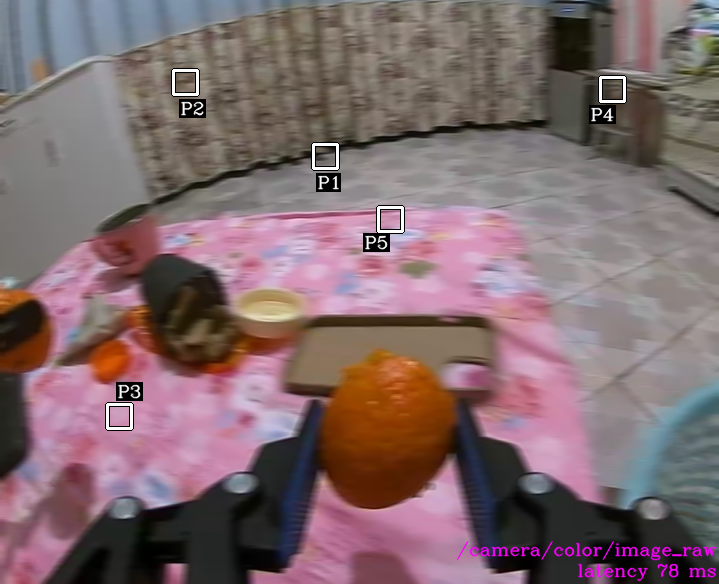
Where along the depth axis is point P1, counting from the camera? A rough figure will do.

Around 2.4m.

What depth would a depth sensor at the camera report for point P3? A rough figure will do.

Around 0.3m.

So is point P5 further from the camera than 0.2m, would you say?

Yes.

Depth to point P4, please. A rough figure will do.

Around 2.0m.

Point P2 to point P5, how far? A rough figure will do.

Around 2.1m.

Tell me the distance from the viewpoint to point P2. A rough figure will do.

Around 1.9m.

